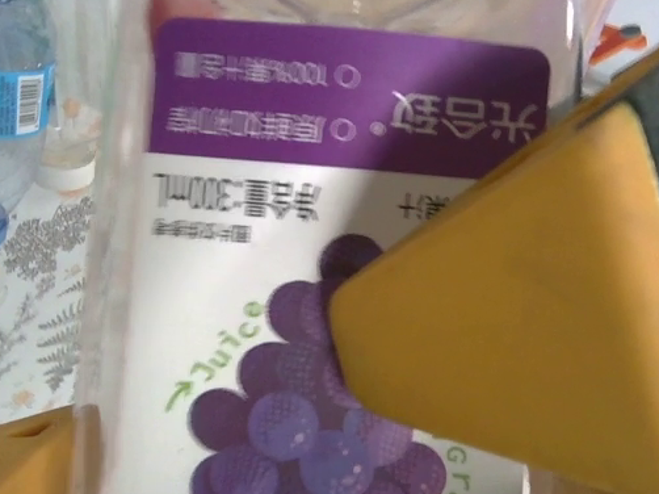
The distance of the grape-juice bottle near (x=284, y=187) from pixel (x=26, y=486) is about 54 mm.
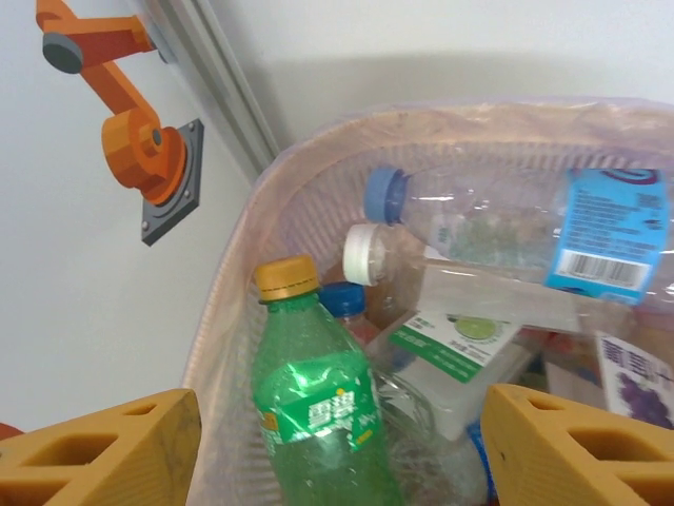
The distance of pixel (x=507, y=205) from pixel (x=167, y=406) is about 176 mm.
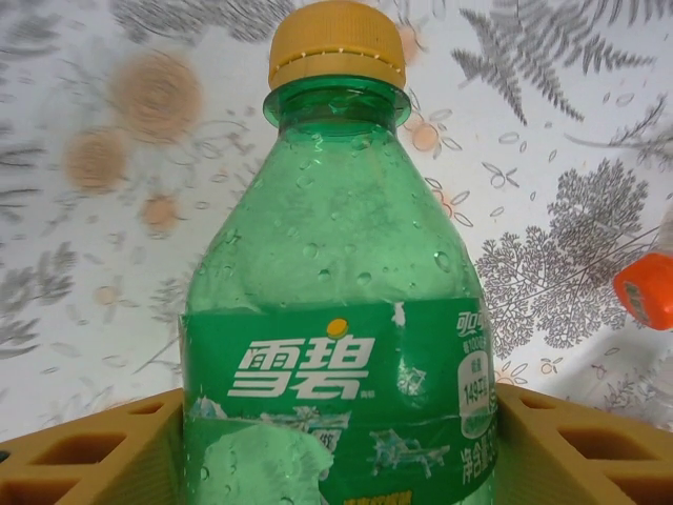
The distance of pixel (x=562, y=59) from pixel (x=607, y=440) is about 189 mm.
